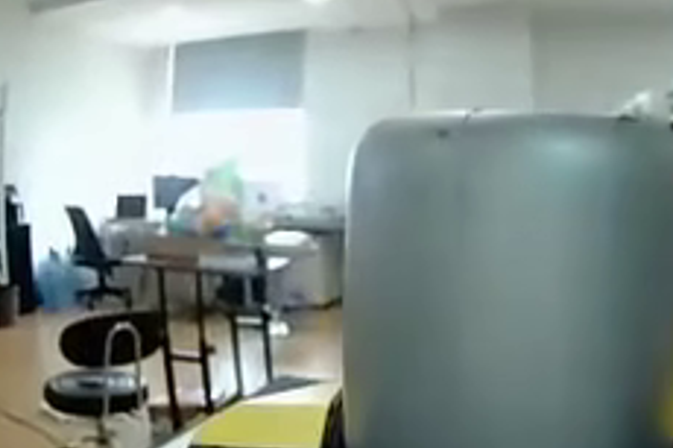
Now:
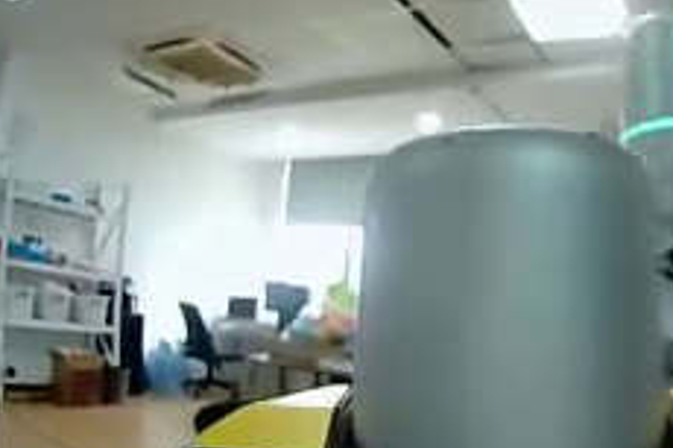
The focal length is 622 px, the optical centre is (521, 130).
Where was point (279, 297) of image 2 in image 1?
[167, 192]
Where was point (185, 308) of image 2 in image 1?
[72, 213]
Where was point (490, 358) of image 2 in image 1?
moved
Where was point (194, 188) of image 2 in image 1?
[76, 82]
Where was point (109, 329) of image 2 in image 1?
out of view
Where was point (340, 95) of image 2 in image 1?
out of view
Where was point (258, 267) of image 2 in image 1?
[145, 162]
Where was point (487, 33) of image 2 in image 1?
out of view
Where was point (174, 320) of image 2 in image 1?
[61, 227]
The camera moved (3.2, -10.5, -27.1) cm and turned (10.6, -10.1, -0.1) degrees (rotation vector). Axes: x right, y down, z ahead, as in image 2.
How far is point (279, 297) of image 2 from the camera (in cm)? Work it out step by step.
Match in image 1: (167, 192)
Lens distortion: too large to triangulate
Depth ≈ 559.6 cm
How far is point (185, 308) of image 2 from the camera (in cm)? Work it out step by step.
Match in image 1: (72, 213)
Lens distortion: too large to triangulate
Depth ≈ 471.7 cm
